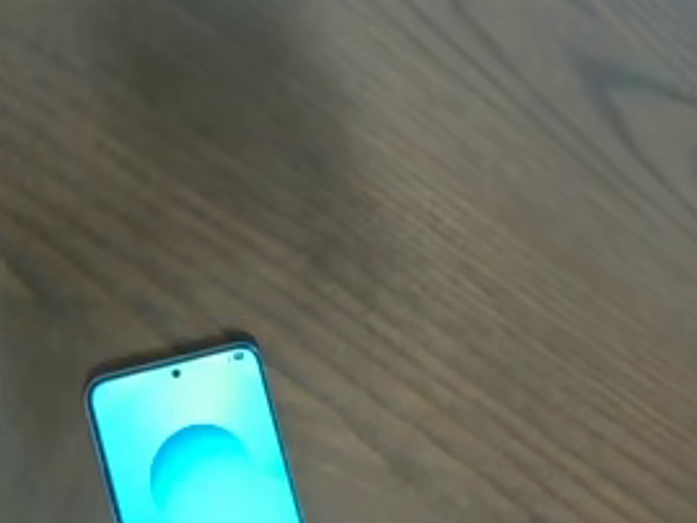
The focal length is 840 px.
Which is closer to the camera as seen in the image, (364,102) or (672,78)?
(364,102)

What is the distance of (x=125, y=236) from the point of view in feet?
1.077

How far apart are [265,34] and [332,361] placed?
14.6 centimetres

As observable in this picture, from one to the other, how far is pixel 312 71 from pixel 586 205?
0.536ft

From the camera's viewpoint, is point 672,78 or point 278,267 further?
point 672,78

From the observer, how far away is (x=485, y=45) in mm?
437

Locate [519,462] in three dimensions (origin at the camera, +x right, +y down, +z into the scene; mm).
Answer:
(80, 95, 390)

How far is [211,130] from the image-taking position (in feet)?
1.166

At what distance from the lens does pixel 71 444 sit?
0.301m

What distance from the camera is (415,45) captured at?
16.39 inches

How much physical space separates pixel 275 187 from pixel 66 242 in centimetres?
9.2

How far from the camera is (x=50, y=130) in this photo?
32.4cm

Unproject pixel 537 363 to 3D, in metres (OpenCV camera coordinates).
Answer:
(0.092, 0.050, 0.408)

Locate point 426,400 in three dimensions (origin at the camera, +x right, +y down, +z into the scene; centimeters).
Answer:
(3.5, 6.3, 37.5)

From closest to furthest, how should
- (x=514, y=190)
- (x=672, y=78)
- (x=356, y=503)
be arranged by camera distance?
(x=356, y=503), (x=514, y=190), (x=672, y=78)

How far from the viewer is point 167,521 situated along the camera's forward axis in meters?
0.302

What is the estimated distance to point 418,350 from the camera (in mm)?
378

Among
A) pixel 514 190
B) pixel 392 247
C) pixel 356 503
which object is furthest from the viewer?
pixel 514 190

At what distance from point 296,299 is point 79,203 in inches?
3.75

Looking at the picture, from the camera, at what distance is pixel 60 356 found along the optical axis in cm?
30.6

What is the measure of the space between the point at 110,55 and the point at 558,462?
0.893 ft

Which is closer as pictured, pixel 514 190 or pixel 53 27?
pixel 53 27

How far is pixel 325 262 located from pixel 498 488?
0.131 metres
